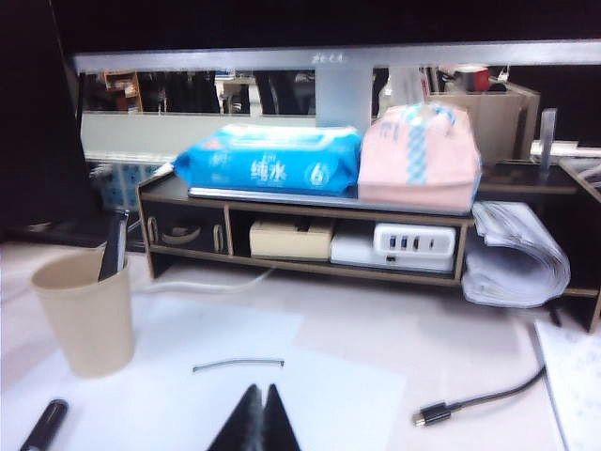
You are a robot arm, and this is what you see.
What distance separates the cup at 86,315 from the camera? About 33.6 cm
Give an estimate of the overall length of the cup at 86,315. About 11.0 cm
